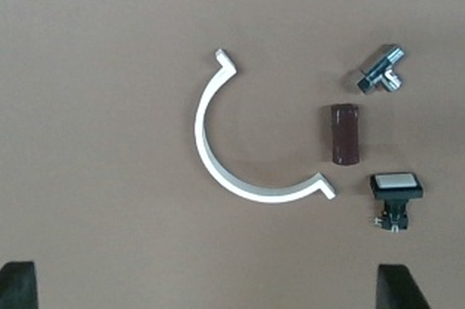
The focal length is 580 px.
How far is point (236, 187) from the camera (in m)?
0.62
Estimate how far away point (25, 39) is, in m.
0.62
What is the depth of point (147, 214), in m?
0.66
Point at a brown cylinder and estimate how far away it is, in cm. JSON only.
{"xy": [345, 116], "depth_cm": 60.1}
